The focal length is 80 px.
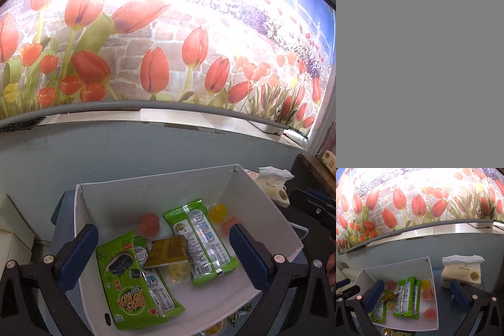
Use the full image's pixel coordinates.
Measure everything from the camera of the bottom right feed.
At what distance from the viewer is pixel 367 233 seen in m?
0.37

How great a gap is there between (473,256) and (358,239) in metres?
0.59

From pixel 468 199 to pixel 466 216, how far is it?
0.09 metres

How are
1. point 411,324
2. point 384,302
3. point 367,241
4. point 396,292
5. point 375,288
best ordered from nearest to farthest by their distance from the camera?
point 375,288, point 411,324, point 384,302, point 396,292, point 367,241

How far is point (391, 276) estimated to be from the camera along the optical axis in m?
0.29

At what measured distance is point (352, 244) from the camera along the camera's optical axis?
0.42 m

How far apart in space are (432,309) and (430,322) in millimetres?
49

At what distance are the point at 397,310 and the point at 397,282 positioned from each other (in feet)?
0.43

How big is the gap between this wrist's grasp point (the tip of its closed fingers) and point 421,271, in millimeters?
154

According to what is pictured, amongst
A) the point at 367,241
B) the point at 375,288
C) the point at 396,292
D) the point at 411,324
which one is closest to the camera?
the point at 375,288

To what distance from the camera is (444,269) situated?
24.4 centimetres

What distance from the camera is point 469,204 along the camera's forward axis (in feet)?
0.83

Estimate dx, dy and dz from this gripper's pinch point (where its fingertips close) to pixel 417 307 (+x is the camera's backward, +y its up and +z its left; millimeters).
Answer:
(-82, -132, 2)

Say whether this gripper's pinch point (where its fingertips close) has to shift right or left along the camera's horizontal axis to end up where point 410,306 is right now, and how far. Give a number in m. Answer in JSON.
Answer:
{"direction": "left", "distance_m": 0.023}

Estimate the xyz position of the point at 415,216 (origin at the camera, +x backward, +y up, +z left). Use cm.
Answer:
(-31.6, 15.2, 1.9)

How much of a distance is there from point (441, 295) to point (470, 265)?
145mm

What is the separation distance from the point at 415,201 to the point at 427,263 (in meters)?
0.25

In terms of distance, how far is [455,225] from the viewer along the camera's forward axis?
1.326 feet

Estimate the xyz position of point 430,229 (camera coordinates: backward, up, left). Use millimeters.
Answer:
(-423, 126, -60)

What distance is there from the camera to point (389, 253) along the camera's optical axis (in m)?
0.47

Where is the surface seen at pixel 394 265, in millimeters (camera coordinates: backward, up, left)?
(-261, -47, 86)

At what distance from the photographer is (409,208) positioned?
0.967 feet

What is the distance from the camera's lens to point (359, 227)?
0.35 m

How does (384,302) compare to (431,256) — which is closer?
(384,302)

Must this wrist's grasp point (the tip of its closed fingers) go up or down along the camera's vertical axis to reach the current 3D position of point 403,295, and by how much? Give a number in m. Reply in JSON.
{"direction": "down", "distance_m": 0.102}

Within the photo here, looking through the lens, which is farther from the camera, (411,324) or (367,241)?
(367,241)

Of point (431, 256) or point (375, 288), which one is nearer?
point (375, 288)
